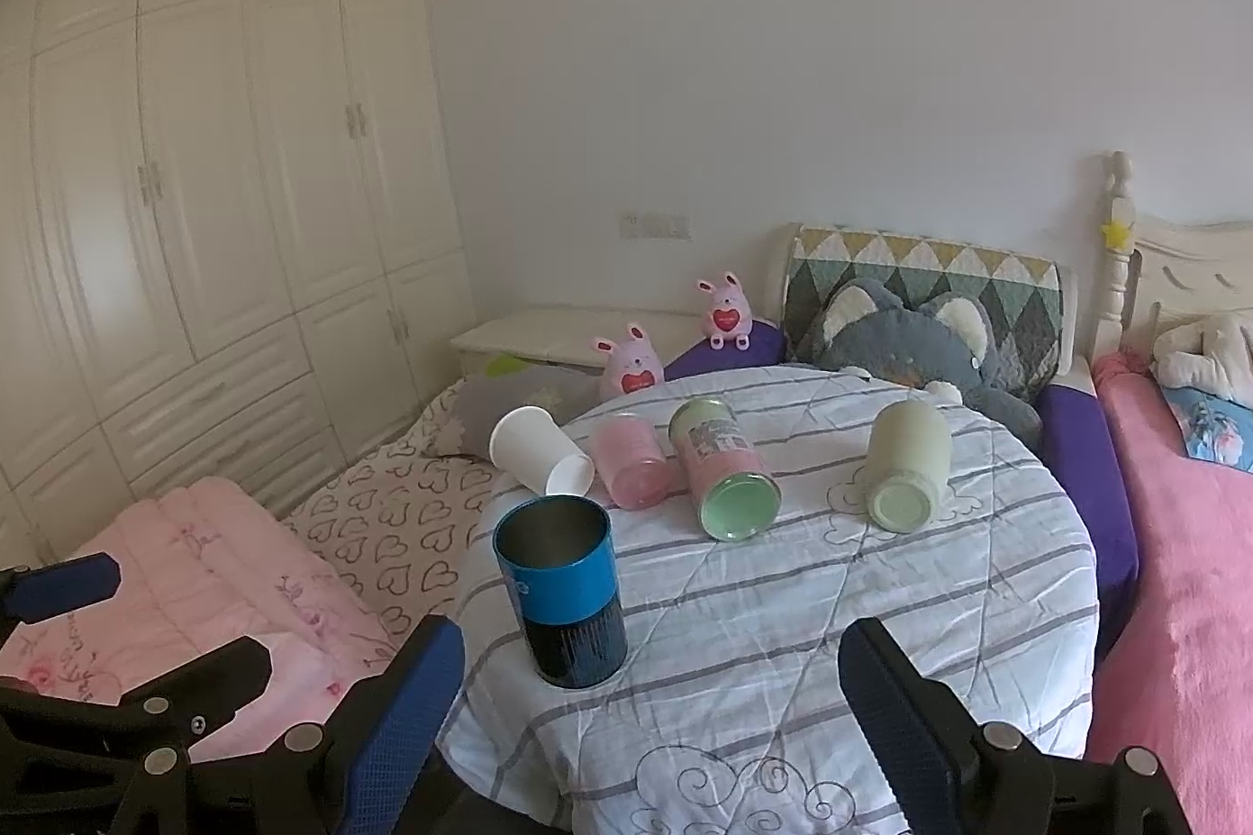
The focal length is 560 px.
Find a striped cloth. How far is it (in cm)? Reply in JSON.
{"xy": [715, 782], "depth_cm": 27.9}
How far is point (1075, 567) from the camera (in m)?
0.35
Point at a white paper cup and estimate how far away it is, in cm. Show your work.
Pixel: (531, 449)
Edges: (517, 479), (566, 435)
Span in the image = √((566 − 517)² + (479 − 435)²) = 66 px
True span ≈ 6.0 cm
Distance = focal length × true span / span in the image = 560 × 6.0 / 66 = 50.9 cm
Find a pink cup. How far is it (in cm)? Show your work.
Pixel: (625, 449)
Edges: (612, 416), (648, 506)
Span in the image = √((648 − 612)² + (506 − 416)²) = 97 px
True span ≈ 8.8 cm
Distance = focal length × true span / span in the image = 560 × 8.8 / 97 = 50.8 cm
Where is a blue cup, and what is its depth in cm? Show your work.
Pixel: (556, 542)
Edges: (513, 600), (617, 584)
Span in the image = √((617 − 513)² + (600 − 584)²) = 105 px
True span ≈ 5.8 cm
Distance = focal length × true span / span in the image = 560 × 5.8 / 105 = 30.9 cm
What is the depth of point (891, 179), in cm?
112.8
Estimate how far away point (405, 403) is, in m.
2.07
